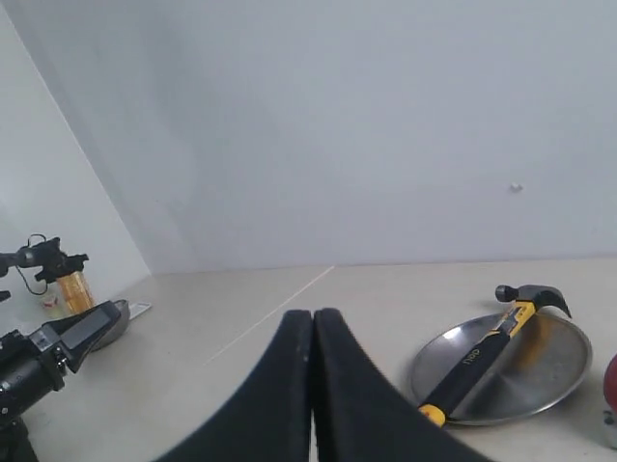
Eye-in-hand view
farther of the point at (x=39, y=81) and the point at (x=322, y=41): point at (x=39, y=81)
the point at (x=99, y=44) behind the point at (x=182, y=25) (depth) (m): 0.204
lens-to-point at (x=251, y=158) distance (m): 1.116
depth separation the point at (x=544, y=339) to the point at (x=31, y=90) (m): 0.875
